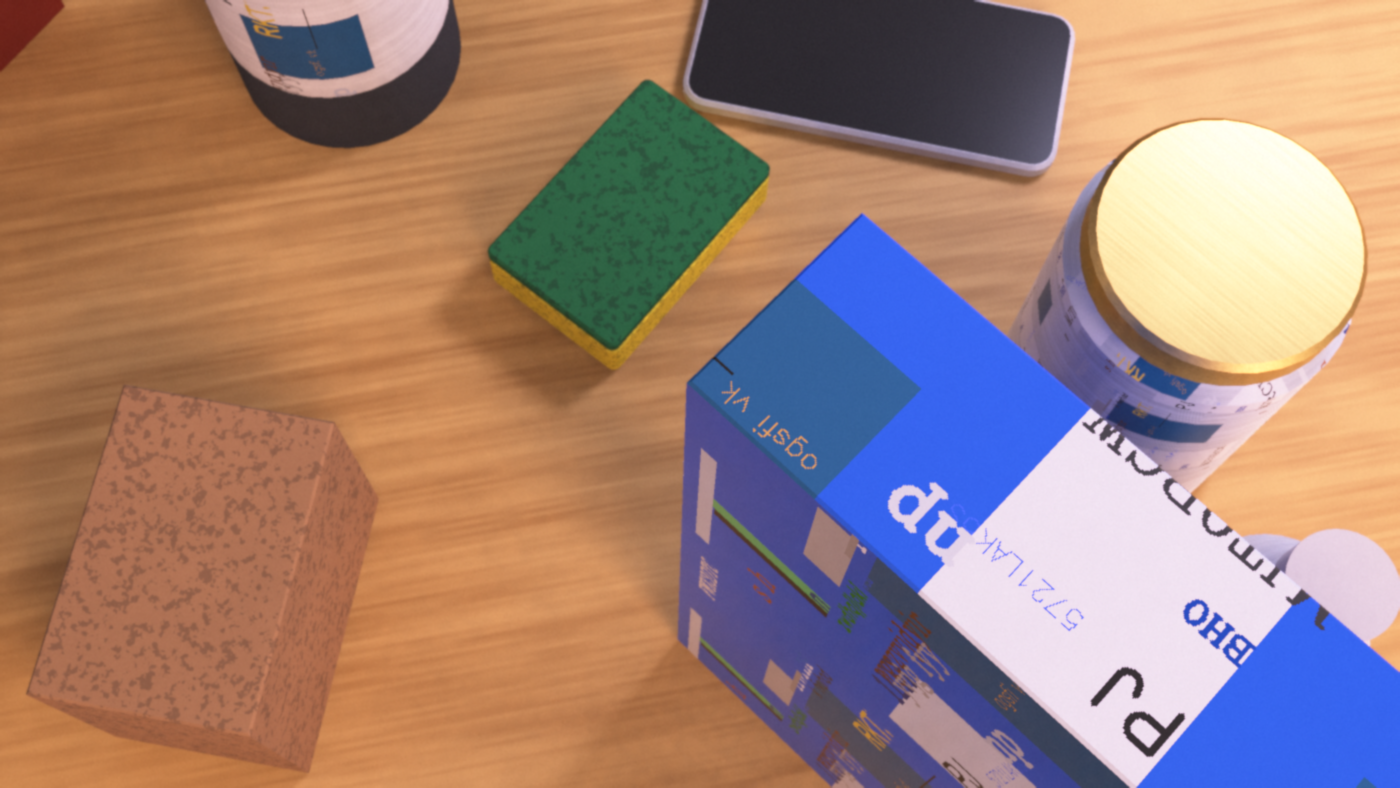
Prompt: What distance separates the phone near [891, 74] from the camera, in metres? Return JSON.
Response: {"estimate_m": 0.667}

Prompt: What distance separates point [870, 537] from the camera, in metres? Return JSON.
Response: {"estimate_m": 0.335}

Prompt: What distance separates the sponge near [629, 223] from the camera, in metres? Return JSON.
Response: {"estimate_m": 0.622}

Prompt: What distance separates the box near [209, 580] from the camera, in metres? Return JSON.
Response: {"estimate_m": 0.512}

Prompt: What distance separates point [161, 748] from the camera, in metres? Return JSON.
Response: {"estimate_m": 0.582}

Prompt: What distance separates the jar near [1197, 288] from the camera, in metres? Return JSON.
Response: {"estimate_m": 0.485}

